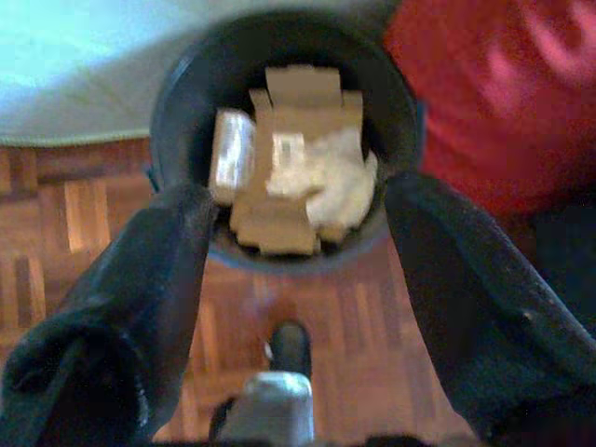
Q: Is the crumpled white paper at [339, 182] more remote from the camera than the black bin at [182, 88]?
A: Yes.
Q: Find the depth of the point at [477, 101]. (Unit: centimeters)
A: 35.0
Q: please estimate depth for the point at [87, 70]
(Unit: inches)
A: 17.8
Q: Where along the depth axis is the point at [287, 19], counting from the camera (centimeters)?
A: 40.8
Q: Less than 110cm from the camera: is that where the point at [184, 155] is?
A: Yes.
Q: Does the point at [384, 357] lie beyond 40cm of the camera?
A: Yes.
